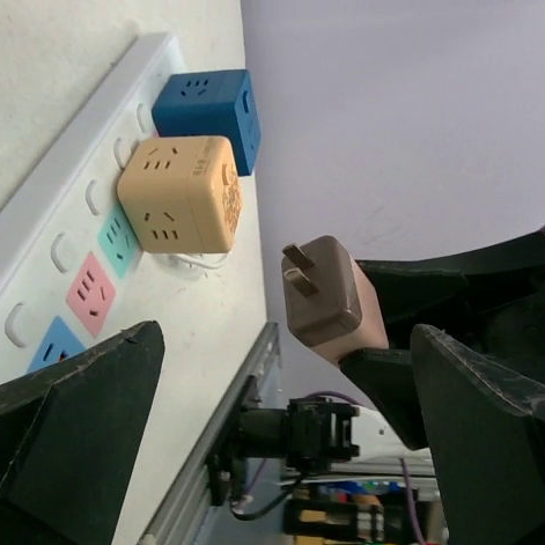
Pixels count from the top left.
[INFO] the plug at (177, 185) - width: 0.077m
